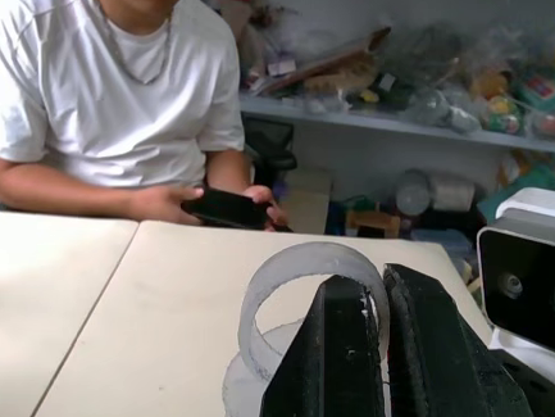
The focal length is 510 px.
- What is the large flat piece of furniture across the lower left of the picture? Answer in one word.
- Table
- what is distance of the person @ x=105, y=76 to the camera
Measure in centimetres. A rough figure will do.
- 91 centimeters
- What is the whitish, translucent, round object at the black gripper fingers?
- It is a whitish, translucent ring.
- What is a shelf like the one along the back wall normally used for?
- It is normally used for storing things.
